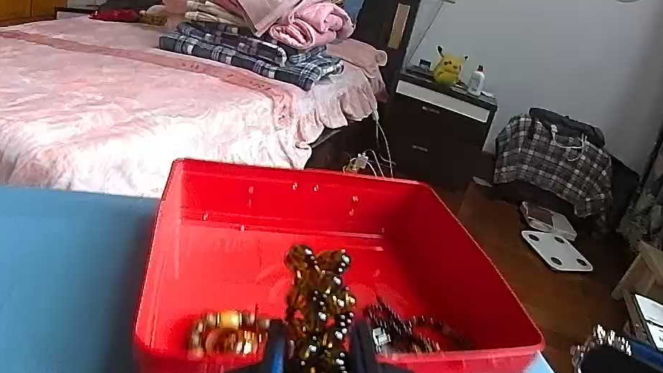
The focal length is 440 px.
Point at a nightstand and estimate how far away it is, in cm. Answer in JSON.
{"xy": [436, 128], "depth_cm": 194.5}
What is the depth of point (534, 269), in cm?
154.8
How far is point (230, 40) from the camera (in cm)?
130.6
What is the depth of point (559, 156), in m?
1.886
